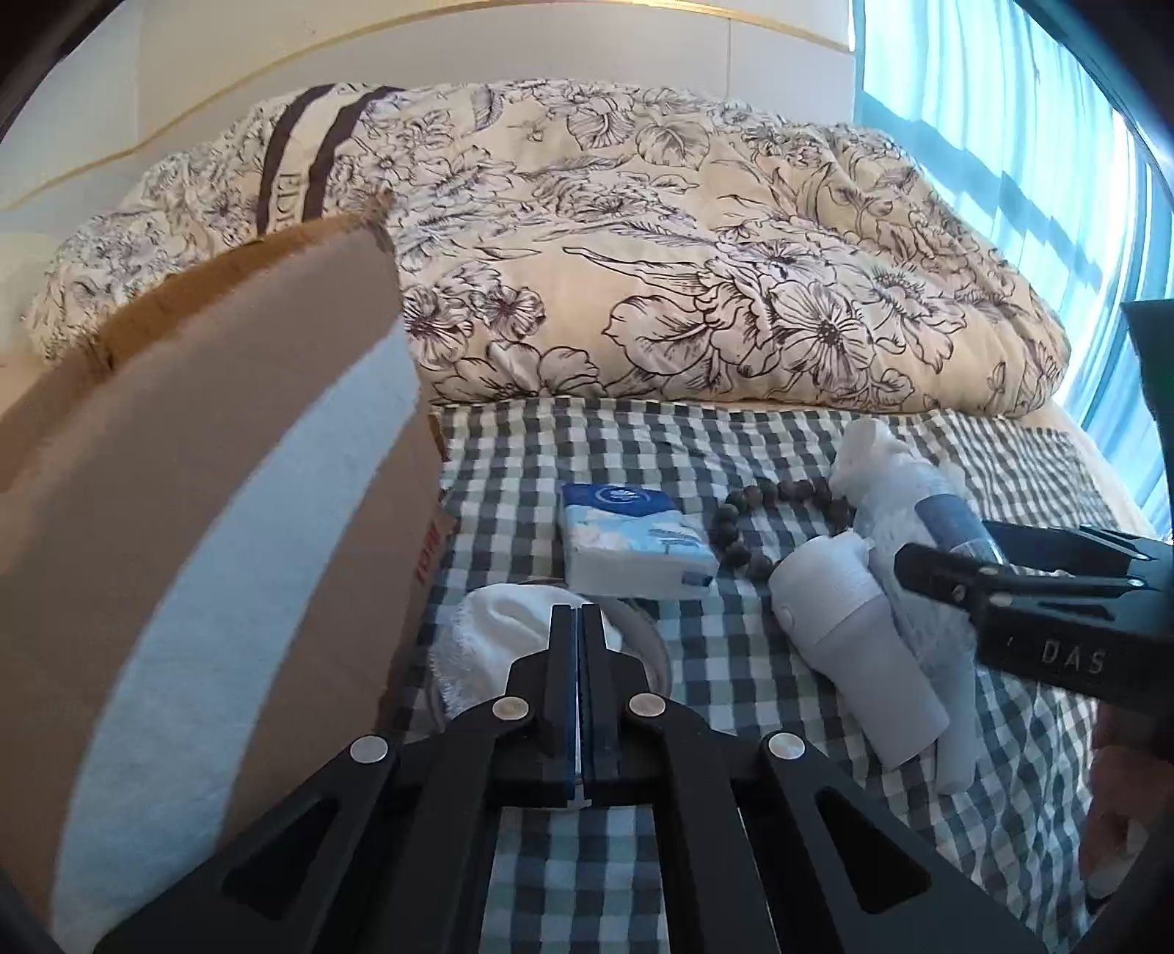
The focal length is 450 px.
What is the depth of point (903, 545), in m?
0.143
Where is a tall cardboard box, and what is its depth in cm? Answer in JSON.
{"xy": [221, 525], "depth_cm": 6.2}
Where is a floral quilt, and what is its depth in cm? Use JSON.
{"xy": [588, 240], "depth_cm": 29.2}
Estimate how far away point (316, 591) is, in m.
0.090
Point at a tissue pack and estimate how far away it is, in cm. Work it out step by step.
Location: (629, 541)
Endpoints: (563, 539), (708, 545)
Apparent span = √((708 - 563)² + (545 - 539)²) = 145 px
True span ≈ 5.4 cm
Distance = focal length × true span / apparent span = 450 × 5.4 / 145 = 16.8 cm
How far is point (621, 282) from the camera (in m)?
0.267
